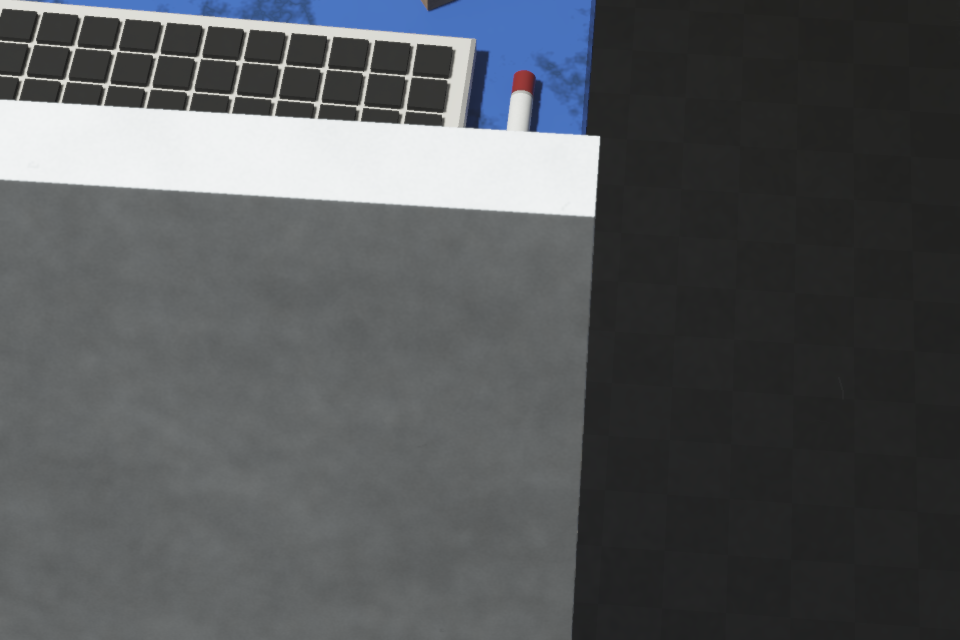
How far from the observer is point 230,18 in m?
1.024

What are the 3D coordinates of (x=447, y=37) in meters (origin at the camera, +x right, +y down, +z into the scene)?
(-0.015, -0.127, 1.016)

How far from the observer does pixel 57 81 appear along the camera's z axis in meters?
1.002

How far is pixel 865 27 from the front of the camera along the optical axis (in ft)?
5.924

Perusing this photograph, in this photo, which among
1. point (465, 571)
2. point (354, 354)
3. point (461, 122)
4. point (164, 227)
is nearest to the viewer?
point (164, 227)

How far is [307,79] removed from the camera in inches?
39.40

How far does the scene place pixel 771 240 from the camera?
66.94 inches

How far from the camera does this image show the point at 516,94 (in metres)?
1.004

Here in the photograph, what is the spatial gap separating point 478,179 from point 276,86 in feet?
1.820

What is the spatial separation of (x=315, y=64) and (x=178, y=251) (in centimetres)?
53.5

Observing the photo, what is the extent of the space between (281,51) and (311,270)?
0.542 m

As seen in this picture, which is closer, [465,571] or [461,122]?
[465,571]

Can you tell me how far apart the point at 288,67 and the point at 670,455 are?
0.674 metres

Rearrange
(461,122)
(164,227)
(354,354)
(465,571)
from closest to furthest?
(164,227) → (354,354) → (465,571) → (461,122)

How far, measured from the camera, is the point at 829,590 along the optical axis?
5.083ft

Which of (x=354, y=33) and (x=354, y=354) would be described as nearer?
(x=354, y=354)

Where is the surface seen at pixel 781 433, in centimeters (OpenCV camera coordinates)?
(21.6, 8.1, 161.4)

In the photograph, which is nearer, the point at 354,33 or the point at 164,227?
the point at 164,227

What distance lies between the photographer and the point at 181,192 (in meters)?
0.461

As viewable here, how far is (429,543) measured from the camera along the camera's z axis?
0.592 metres

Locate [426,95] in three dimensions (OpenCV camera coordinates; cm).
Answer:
(-2.4, -9.9, 99.5)

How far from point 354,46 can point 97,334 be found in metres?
0.514

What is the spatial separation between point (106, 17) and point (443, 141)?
586mm
